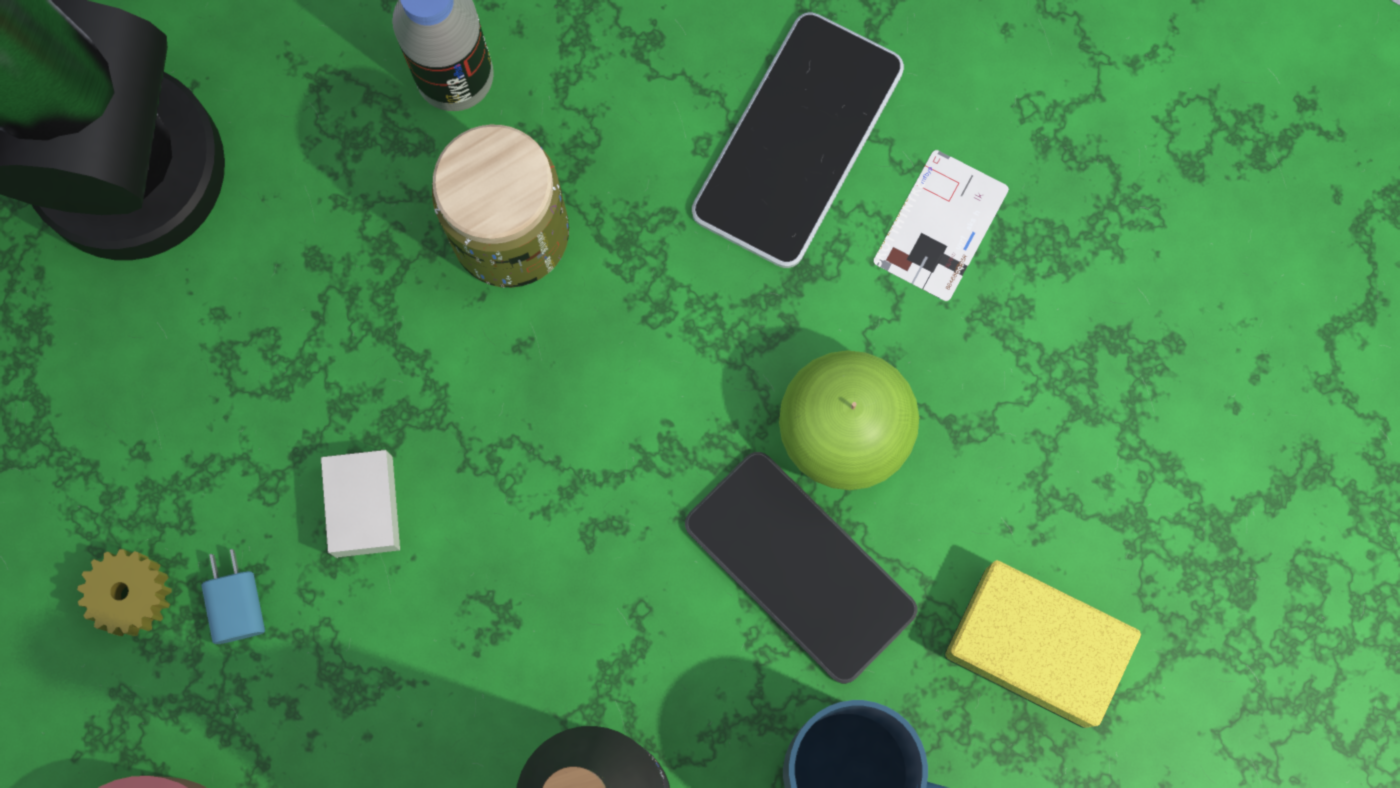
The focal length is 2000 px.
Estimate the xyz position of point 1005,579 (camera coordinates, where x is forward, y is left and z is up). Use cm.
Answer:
(118.6, -18.1, -11.0)

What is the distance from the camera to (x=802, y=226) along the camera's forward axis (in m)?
1.265

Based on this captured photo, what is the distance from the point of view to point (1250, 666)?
3.987 feet

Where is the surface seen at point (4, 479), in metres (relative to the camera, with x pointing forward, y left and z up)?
(1.245, 0.432, -0.053)

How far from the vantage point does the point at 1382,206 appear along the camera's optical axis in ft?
4.176

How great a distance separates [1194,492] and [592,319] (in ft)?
1.276

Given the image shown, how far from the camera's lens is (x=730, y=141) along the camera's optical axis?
50.27 inches

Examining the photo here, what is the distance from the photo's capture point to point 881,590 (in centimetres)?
121.8

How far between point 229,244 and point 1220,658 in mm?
669

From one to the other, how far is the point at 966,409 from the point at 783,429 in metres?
0.127

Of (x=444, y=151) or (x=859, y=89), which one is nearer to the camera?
(x=444, y=151)

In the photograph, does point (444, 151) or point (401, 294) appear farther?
point (401, 294)

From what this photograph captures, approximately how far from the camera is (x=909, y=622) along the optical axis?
1215mm

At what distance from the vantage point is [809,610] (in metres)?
1.216

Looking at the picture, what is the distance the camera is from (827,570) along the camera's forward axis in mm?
1221

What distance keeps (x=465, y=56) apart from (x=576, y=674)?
15.00 inches

